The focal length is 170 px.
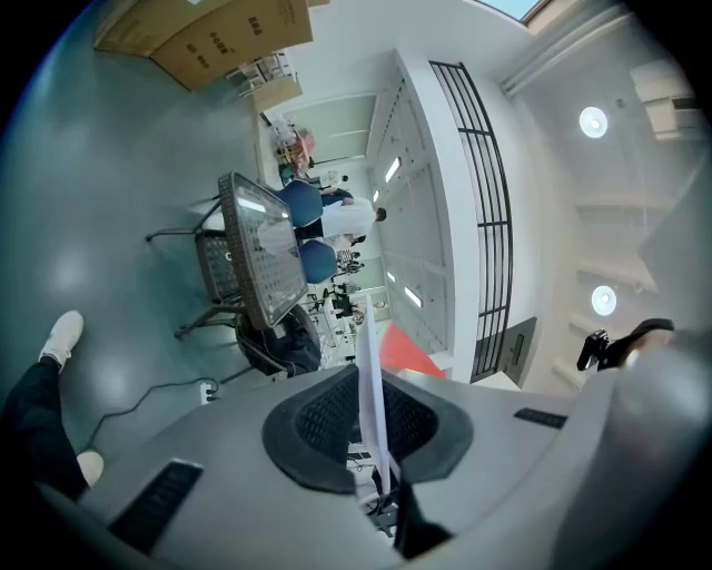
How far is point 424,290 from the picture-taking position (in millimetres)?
3959

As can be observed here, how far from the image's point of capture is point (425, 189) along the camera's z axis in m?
2.723

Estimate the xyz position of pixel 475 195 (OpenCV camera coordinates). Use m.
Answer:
(1.696, -1.268, 1.977)

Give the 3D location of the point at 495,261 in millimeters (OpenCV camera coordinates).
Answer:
(2185, -352, 2229)

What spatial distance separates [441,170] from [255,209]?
214.1 cm

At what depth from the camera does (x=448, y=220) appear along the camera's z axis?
6.299ft

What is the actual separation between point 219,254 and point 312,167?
586.4 cm

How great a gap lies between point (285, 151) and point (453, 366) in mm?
5503

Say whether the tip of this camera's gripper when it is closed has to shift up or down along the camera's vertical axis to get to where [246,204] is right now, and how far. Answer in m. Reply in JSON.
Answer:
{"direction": "up", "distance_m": 0.360}

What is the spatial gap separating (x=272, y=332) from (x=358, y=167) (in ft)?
22.366

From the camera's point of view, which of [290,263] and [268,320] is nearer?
[268,320]

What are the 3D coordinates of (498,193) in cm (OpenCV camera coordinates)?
(213.2, -136.4, 192.3)

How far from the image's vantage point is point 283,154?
3024 mm

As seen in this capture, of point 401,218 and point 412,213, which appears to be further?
point 401,218

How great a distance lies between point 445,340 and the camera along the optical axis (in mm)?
3247

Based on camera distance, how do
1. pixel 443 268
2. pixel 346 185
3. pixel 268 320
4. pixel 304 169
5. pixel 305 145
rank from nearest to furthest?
pixel 268 320 < pixel 443 268 < pixel 305 145 < pixel 304 169 < pixel 346 185

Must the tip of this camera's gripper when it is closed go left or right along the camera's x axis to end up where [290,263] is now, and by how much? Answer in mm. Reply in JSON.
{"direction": "left", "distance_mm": 397}

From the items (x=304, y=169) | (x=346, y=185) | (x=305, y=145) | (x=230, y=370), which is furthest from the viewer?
(x=346, y=185)

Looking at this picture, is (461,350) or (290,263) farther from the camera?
(461,350)

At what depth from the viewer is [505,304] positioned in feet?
7.935

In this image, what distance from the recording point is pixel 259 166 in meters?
2.043

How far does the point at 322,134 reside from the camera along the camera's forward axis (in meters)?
3.612

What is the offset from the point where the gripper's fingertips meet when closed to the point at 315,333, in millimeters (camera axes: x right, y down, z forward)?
(-293, 284, 976)

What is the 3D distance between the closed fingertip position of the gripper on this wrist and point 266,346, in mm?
884

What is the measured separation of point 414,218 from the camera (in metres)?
3.565

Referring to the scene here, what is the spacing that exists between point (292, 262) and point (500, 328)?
11.917ft

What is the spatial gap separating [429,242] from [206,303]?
3434mm
